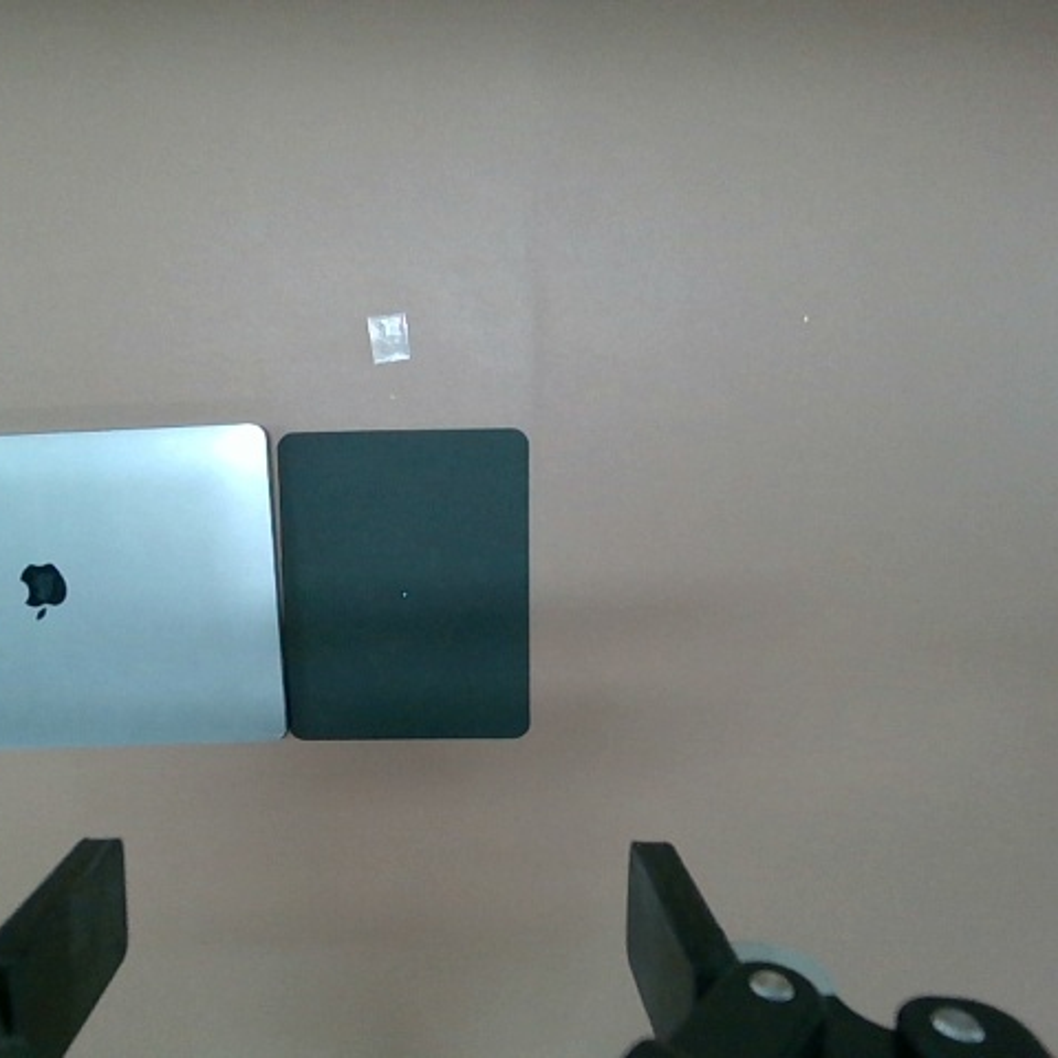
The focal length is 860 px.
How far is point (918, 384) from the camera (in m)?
0.543
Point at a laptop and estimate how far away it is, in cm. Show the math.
Pixel: (36, 589)
Edge pixels: (40, 436), (54, 746)
Apparent size = sqrt((54 - 40)^2 + (746 - 436)^2) = 310 px
Actual size ≈ 21.0 cm
Distance = focal length * actual size / apparent size = 860 * 21.0 / 310 = 58.3 cm
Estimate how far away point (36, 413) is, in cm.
55.8
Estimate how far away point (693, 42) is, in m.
0.519
